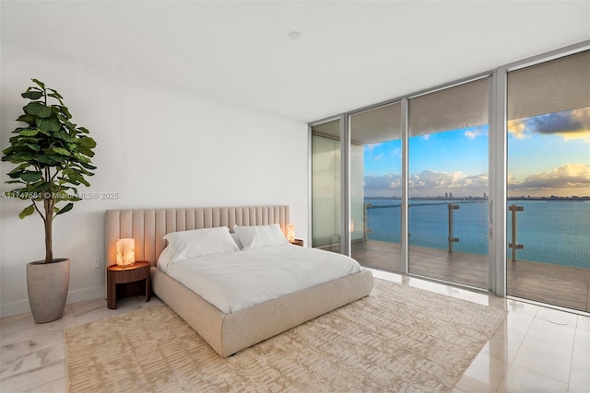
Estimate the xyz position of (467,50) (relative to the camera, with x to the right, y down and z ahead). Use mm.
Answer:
(1862, -1579, 2934)

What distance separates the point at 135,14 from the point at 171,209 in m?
2.25

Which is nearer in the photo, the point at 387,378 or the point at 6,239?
the point at 387,378

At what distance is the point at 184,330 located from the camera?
2.50 m

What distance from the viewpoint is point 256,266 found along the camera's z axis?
2.93 meters

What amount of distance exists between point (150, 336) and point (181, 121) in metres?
2.82

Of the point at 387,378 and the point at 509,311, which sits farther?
the point at 509,311

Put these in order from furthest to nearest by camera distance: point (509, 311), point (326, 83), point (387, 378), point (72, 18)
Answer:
point (326, 83) → point (509, 311) → point (72, 18) → point (387, 378)

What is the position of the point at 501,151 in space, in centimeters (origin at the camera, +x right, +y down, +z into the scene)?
(250, -55, 329)

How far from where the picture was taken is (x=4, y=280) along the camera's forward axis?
2789 mm

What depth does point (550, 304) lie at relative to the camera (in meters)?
3.04

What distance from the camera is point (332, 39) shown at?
273cm

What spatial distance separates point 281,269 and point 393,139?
9.67 feet

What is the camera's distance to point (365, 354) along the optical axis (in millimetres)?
2125

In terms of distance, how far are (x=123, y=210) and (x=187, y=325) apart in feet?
5.53

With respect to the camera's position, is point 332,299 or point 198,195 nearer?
point 332,299

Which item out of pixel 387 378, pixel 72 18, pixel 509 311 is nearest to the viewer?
pixel 387 378

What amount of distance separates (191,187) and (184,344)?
2.32 meters

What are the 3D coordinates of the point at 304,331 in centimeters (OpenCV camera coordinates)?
(9, 123, 247)

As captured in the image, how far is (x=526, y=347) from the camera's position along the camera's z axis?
2.21 meters

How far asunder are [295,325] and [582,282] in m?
3.09

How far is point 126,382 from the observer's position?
181 centimetres

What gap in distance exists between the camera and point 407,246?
4.24 meters
